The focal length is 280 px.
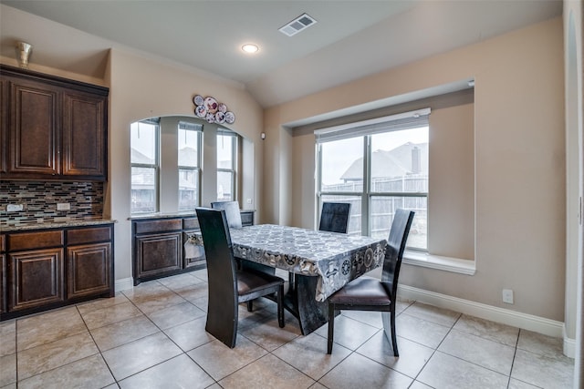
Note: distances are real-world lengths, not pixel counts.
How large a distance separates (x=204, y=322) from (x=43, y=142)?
2.58 m

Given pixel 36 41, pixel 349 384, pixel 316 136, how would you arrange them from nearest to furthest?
1. pixel 349 384
2. pixel 36 41
3. pixel 316 136

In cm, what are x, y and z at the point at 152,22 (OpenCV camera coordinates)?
(-147, -182, 291)

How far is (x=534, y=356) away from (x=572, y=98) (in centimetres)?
195

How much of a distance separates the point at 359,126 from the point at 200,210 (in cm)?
273

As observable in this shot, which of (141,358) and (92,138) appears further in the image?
(92,138)

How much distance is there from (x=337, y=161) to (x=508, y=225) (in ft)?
7.95

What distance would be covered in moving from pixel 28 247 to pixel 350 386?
318 centimetres

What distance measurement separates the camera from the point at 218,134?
16.2 ft

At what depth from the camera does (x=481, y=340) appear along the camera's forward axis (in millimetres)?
2305

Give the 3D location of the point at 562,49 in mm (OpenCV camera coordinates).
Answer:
(2271, -1218, 2314)

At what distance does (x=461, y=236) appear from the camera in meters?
3.13

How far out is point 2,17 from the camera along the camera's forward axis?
2672 mm

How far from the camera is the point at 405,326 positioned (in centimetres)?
255

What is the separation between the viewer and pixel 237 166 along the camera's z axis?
5191 millimetres

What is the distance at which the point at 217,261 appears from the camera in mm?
2246

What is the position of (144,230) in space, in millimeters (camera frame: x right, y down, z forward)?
(-1960, 473, 3668)

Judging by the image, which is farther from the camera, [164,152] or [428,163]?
[164,152]

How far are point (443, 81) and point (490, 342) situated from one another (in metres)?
2.51

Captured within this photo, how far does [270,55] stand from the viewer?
363 centimetres

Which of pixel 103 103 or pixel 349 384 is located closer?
pixel 349 384

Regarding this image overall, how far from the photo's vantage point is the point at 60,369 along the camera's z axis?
192 cm

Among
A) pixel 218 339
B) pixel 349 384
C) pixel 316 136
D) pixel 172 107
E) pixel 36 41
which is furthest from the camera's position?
pixel 316 136
